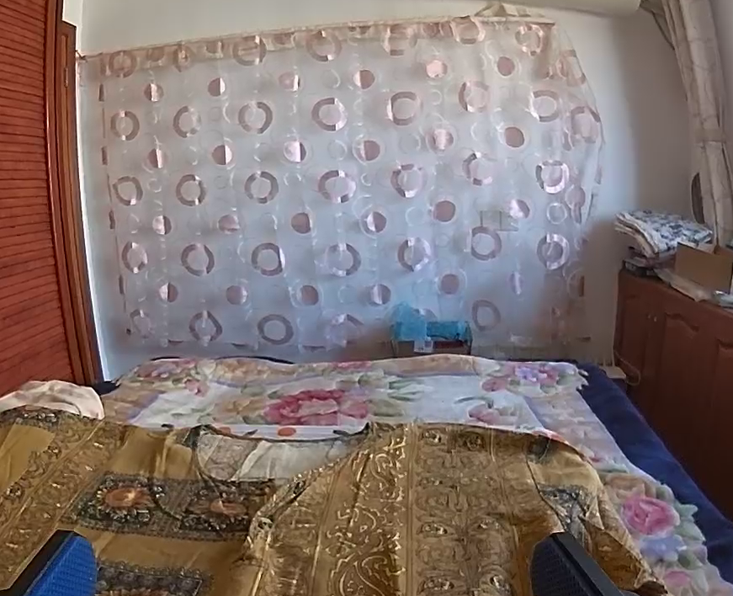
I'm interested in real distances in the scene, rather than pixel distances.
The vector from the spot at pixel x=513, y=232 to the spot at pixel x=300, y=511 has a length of 1907 millimetres.
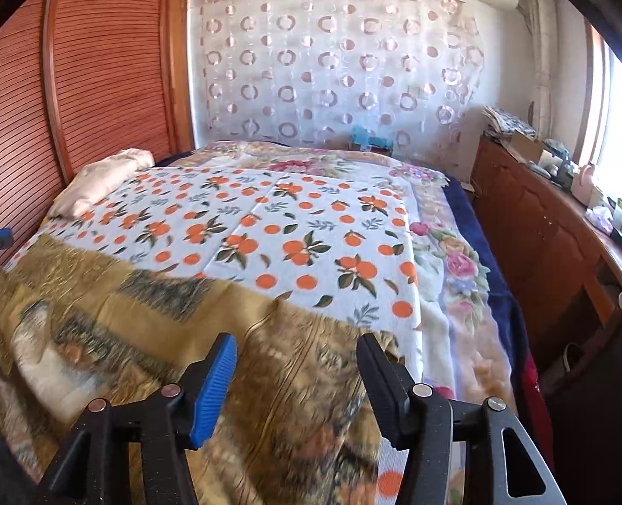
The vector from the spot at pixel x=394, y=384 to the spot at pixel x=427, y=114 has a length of 2082 millimetres.
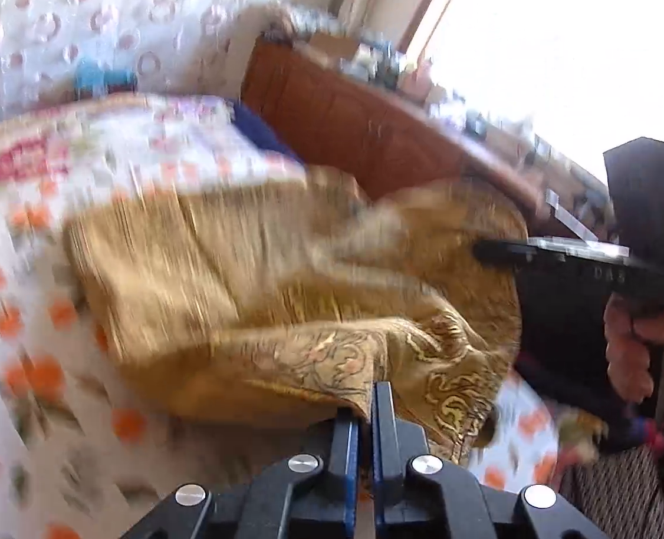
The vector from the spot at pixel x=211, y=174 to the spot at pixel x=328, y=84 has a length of 919 millimetres.
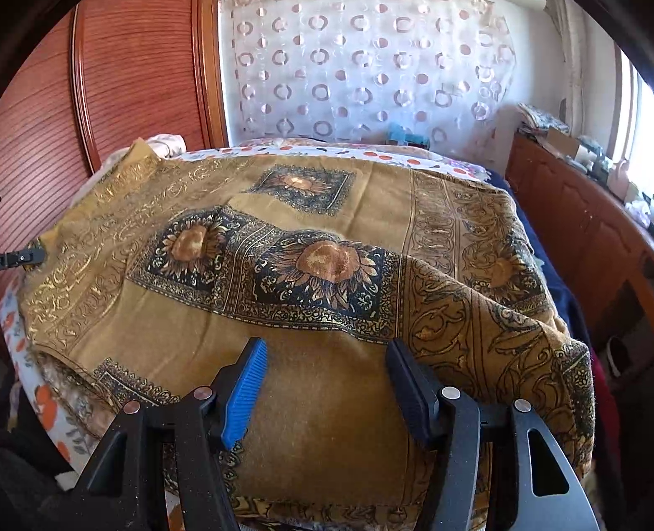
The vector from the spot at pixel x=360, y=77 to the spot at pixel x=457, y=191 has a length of 1835 millimetres.
